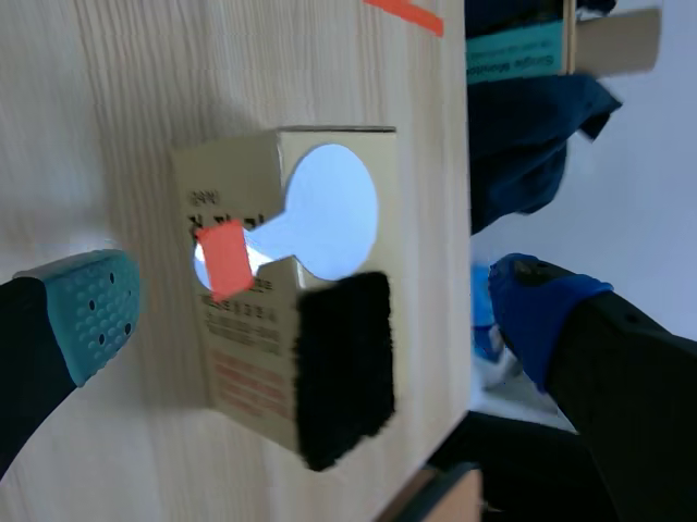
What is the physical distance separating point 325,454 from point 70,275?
0.581 feet

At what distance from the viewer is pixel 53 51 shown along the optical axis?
0.212 metres

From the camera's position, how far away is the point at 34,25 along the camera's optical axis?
0.670 feet

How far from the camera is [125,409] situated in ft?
0.843

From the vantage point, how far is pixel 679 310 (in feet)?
5.107

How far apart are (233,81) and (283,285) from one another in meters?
0.163

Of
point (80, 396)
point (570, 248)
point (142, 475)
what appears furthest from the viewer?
point (570, 248)

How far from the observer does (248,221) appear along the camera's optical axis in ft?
0.713

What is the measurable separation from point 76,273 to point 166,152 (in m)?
0.196

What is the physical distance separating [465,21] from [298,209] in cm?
51.7

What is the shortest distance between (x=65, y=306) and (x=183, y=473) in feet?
0.838

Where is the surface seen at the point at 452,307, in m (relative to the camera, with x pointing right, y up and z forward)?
(0.130, -0.065, 0.572)

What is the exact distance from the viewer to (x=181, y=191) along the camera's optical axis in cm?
25.5

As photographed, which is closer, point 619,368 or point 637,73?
point 619,368

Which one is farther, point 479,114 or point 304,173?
point 479,114

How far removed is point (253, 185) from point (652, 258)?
1.602 metres

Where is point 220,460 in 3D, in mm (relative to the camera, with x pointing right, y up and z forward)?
(-99, -149, 311)

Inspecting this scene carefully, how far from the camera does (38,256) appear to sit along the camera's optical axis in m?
0.215

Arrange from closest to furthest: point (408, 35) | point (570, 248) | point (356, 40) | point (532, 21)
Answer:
1. point (356, 40)
2. point (408, 35)
3. point (532, 21)
4. point (570, 248)

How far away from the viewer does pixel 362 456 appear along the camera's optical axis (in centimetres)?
44.7

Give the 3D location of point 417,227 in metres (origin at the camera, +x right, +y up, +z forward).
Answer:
(0.071, 0.035, 0.488)

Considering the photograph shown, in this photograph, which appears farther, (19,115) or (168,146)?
(168,146)

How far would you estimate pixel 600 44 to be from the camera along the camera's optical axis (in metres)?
0.558
